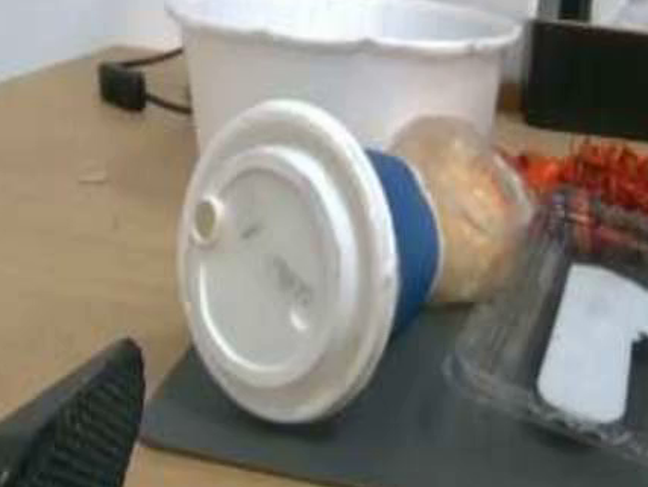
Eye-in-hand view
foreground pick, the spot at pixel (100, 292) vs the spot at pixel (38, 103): spot at pixel (100, 292)
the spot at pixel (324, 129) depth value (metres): 0.258
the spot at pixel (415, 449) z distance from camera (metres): 0.269
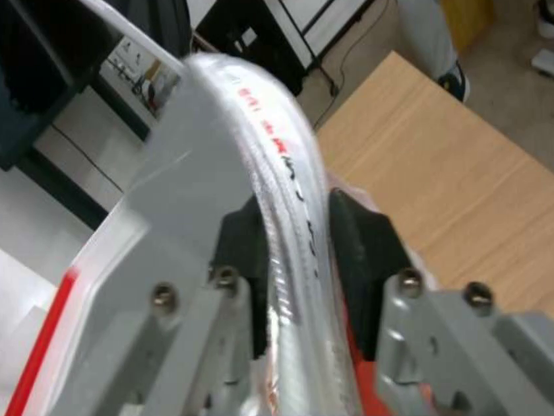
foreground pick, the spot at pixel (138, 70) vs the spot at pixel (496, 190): spot at pixel (496, 190)
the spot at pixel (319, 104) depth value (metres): 2.389
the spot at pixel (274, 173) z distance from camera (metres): 0.112
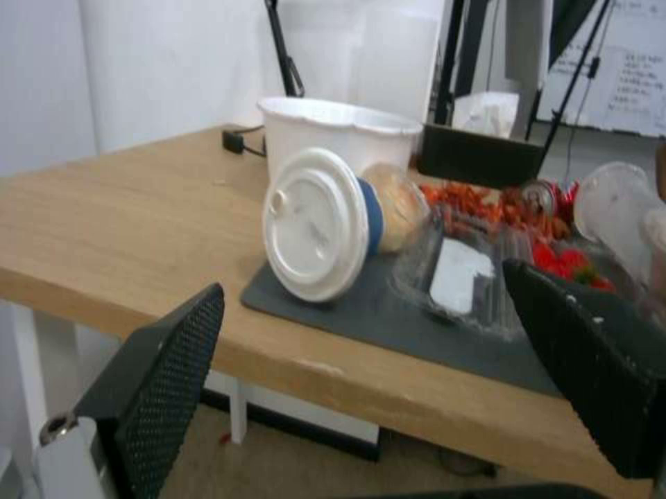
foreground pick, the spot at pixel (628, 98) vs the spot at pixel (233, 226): spot at pixel (233, 226)
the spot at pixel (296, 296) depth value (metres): 0.273
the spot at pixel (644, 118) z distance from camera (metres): 2.127
